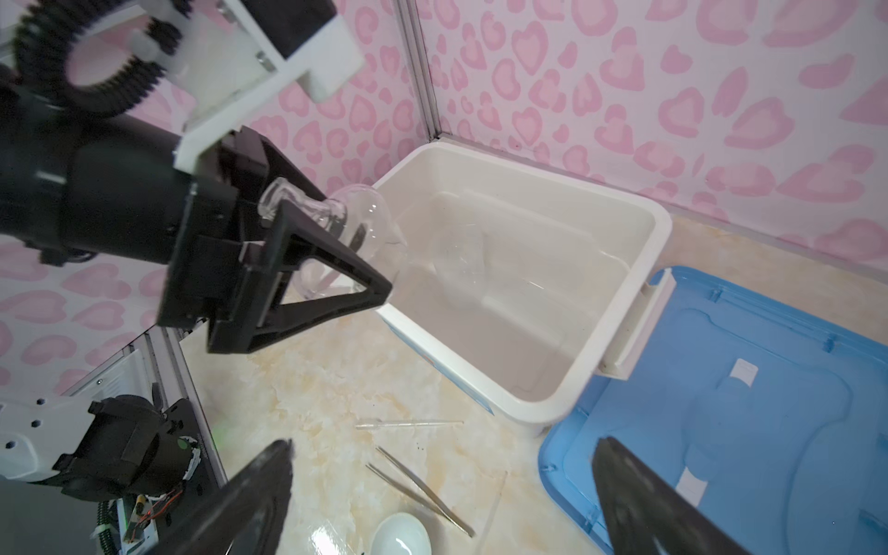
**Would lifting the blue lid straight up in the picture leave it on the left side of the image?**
No.

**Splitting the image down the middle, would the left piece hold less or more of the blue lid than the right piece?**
Less.

